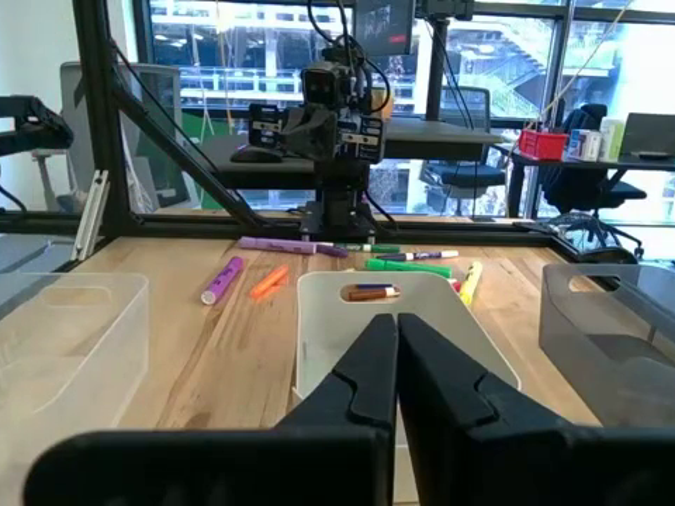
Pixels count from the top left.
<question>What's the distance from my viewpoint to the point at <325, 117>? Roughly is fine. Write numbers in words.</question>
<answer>Five hundred fifty-five millimetres</answer>
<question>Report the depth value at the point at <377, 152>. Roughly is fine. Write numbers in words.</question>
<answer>Five hundred sixty-five millimetres</answer>
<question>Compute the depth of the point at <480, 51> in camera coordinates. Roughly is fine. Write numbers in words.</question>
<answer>Three thousand two hundred five millimetres</answer>
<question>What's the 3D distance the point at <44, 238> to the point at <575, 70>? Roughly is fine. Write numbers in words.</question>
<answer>Three thousand five hundred forty-three millimetres</answer>
